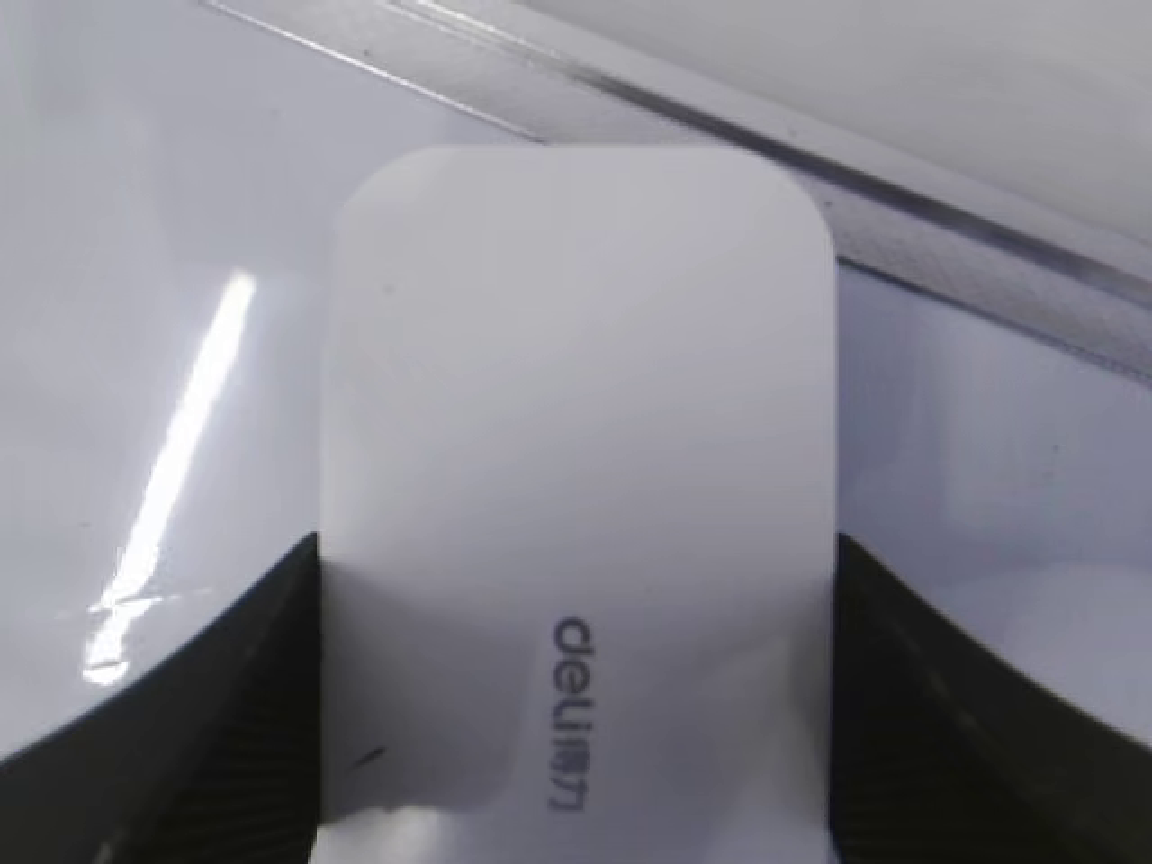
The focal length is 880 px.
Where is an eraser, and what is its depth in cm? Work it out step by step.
Location: (582, 486)
Endpoints: (323, 501), (834, 510)
Span in the image = √((834 − 323)² + (510 − 501)²) = 511 px
Real span ≈ 5.9 cm
Distance from the camera = focal length × real span / span in the image = 880 × 5.9 / 511 = 10.2 cm
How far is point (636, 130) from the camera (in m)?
0.14
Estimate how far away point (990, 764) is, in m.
0.07
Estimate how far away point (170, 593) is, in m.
0.16
